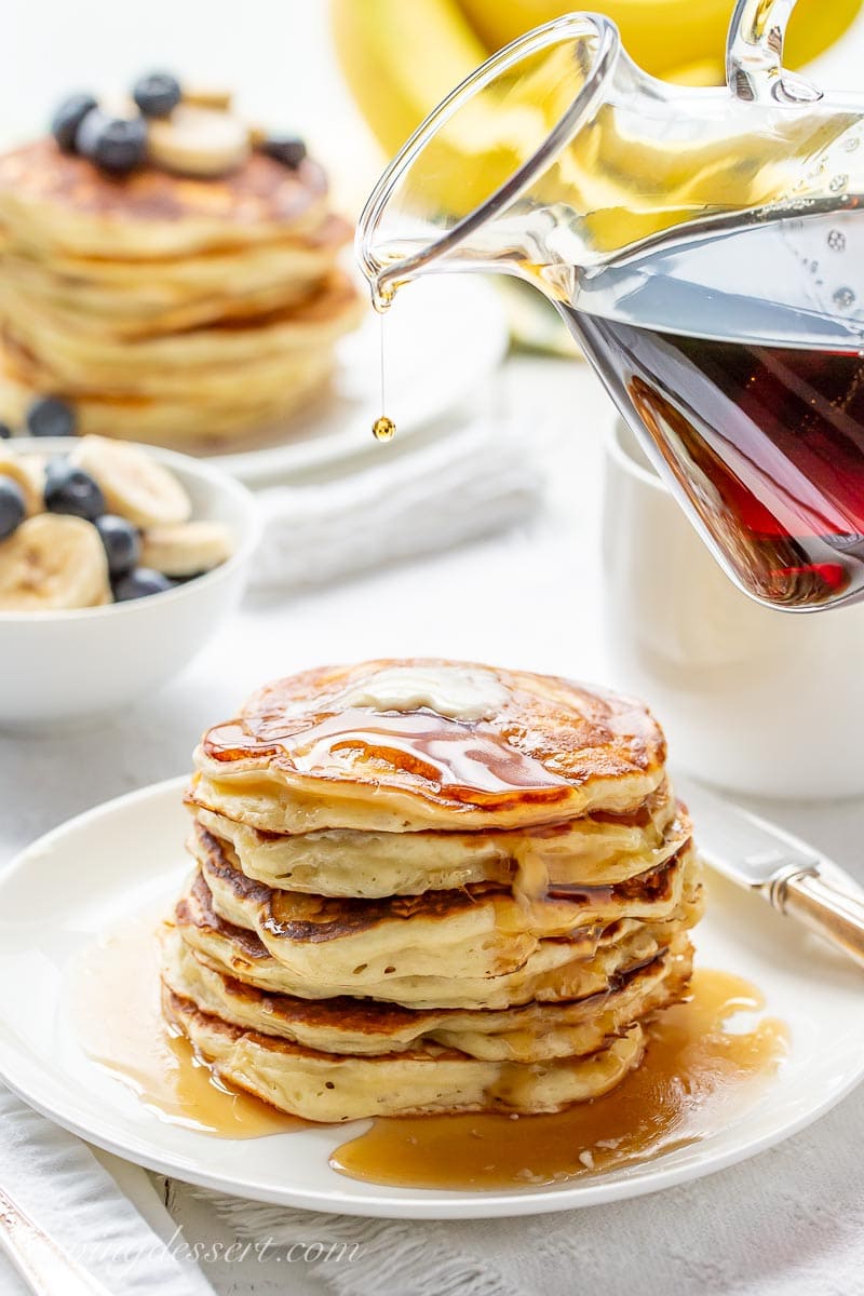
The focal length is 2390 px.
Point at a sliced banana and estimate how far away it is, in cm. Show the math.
Position in the image: (132, 482)
Opposite edges: (78, 442), (186, 520)
Size in pixels = √((186 - 78)² + (520 - 442)²) = 133 px
True size ≈ 3.5 cm
Depth = focal length × true size / size in pixels = 2390 × 3.5 / 133 = 62.9 cm
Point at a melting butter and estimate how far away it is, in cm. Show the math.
Position in the image: (430, 691)
Opposite edges: (339, 693), (507, 694)
Size in pixels = √((507 - 339)² + (694 - 693)²) = 168 px
True size ≈ 3.4 cm
Depth = focal length × true size / size in pixels = 2390 × 3.4 / 168 = 48.4 cm
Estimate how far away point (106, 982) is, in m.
0.498
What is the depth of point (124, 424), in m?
0.783
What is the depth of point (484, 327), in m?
0.849
